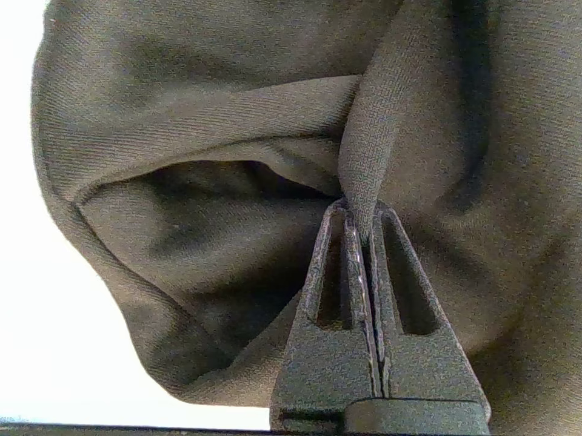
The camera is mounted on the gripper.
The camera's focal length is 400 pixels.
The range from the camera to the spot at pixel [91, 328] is 177 mm.
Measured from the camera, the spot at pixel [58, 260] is 164 mm away.
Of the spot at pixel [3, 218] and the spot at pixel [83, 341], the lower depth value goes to the spot at pixel [3, 218].
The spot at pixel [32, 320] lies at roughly 169 mm from the camera.
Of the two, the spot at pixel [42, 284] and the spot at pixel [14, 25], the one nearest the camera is the spot at pixel [14, 25].
